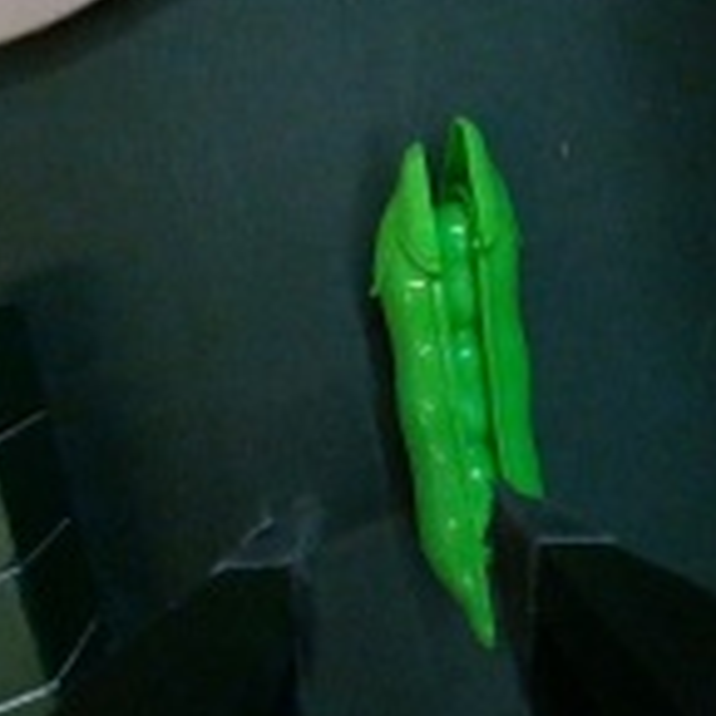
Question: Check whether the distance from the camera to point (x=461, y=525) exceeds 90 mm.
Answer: yes

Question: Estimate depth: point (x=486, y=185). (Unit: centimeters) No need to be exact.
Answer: 19 cm

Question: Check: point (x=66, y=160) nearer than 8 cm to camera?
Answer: no

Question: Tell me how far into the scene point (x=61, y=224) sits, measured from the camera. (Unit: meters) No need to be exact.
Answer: 0.21 m

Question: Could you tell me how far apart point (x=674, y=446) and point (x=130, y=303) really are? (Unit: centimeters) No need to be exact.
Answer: 16 cm

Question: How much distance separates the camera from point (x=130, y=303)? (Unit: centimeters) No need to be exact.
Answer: 21 cm

